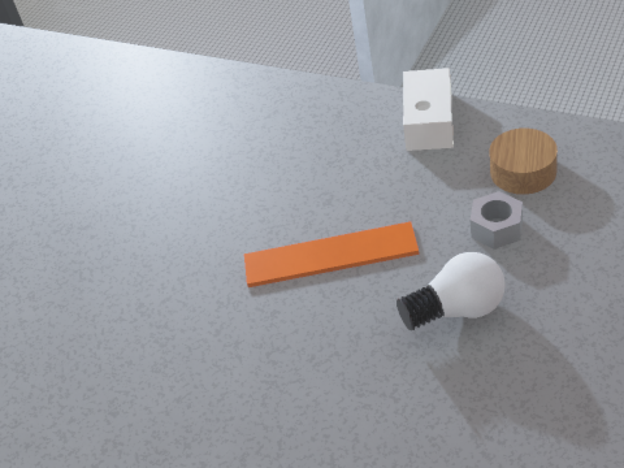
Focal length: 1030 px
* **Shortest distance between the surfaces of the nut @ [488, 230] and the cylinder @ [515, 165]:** 0.021 m
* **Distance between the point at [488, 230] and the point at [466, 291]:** 0.082 m
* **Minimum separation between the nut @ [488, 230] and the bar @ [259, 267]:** 0.043 m
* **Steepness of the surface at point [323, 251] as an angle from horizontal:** 0°
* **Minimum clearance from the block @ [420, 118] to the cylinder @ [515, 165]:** 0.040 m
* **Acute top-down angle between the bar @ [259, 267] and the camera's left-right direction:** 7°
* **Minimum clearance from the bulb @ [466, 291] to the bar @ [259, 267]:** 0.047 m
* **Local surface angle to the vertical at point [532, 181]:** 0°
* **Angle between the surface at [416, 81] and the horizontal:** 0°
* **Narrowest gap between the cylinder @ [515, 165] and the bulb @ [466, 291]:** 0.099 m
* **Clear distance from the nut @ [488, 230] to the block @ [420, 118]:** 0.086 m
